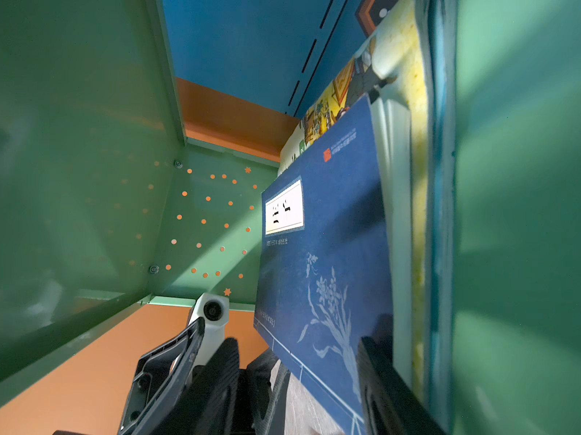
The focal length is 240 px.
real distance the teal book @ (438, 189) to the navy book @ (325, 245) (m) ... 0.061
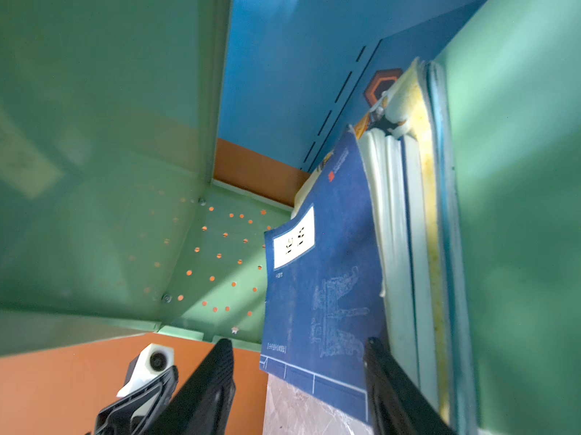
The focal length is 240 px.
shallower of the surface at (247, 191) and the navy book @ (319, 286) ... navy book @ (319, 286)
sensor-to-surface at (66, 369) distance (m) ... 0.621
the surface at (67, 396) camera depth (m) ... 0.597
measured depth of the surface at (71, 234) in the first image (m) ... 0.124
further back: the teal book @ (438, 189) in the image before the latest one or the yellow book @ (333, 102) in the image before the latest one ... yellow book
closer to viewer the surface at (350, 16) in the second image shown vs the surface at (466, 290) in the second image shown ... surface at (466, 290) in the second image shown
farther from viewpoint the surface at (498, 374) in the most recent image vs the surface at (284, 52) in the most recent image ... surface at (284, 52) in the most recent image
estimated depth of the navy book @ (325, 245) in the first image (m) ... 0.134
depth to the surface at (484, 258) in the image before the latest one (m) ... 0.079
